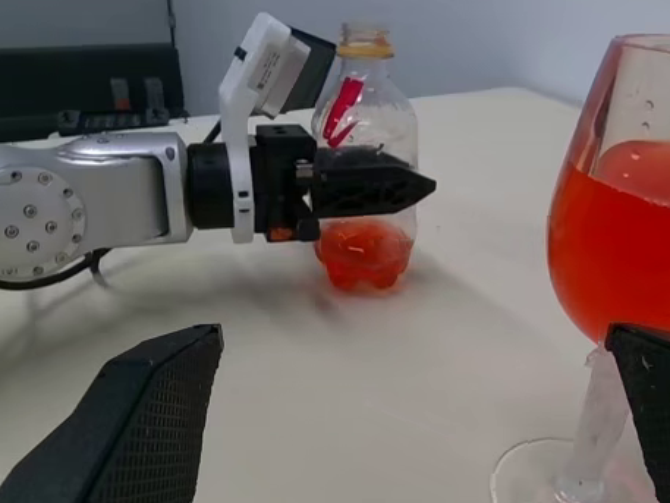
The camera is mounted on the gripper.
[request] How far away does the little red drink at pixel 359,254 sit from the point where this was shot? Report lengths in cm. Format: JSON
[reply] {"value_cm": 36}
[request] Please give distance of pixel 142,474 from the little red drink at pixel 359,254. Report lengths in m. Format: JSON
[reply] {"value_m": 0.29}
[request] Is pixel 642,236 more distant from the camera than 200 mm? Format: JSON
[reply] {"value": false}
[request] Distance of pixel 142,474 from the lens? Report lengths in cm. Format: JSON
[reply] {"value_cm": 7}
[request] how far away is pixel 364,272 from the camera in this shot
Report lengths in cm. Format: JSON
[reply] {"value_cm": 36}
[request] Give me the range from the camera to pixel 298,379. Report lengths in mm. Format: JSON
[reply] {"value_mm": 285}
